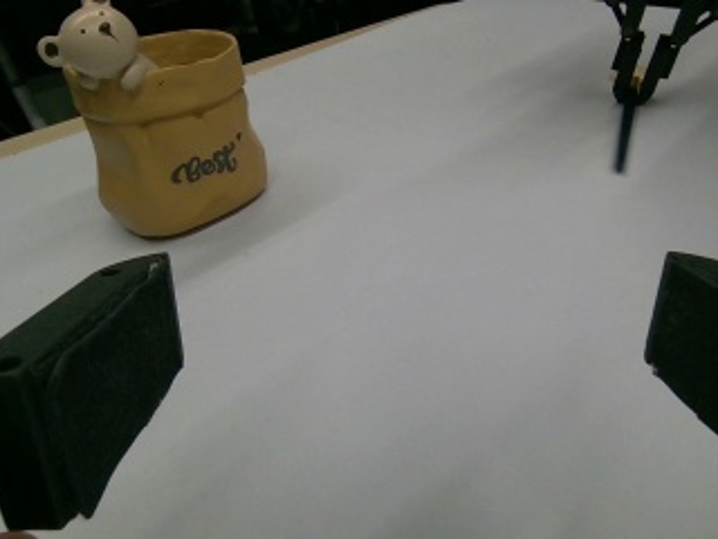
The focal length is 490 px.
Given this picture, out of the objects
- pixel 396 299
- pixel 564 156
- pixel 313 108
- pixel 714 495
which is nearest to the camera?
pixel 714 495

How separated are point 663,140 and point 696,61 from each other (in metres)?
0.162

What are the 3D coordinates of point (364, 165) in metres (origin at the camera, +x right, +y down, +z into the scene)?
(0.004, -0.061, 0.288)

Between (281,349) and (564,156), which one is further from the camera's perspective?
(564,156)

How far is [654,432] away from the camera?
14.1cm

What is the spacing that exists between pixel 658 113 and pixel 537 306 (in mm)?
215

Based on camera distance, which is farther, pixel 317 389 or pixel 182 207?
pixel 182 207

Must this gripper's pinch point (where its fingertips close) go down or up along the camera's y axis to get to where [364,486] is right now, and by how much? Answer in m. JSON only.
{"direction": "down", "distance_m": 0.059}

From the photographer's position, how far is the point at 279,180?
281 millimetres

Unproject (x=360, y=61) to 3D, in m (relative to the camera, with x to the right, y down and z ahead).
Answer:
(0.001, -0.189, 0.444)

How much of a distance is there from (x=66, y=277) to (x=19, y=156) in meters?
0.172

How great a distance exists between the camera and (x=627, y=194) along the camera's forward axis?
0.789 feet

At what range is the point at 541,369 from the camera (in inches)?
6.40

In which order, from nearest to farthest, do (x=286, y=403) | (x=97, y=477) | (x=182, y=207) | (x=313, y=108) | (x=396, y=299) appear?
(x=97, y=477) < (x=286, y=403) < (x=396, y=299) < (x=182, y=207) < (x=313, y=108)

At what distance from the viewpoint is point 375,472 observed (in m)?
0.140

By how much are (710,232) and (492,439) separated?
15.2cm

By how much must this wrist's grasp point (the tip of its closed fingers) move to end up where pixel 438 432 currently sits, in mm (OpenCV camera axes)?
(10, 48, 37)

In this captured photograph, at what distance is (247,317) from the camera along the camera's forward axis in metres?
0.195

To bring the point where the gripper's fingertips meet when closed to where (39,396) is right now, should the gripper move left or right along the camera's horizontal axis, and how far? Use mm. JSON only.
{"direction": "left", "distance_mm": 53}

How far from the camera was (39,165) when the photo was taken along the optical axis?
32.5 cm

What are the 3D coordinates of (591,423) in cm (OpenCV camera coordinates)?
(7.1, 4.7, 14.5)

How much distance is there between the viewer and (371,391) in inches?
6.38

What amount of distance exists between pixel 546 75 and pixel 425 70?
9.8 centimetres

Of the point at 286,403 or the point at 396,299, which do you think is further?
the point at 396,299

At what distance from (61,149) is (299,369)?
278 mm

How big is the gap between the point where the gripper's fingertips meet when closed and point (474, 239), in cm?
11.8

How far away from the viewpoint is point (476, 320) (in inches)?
7.20
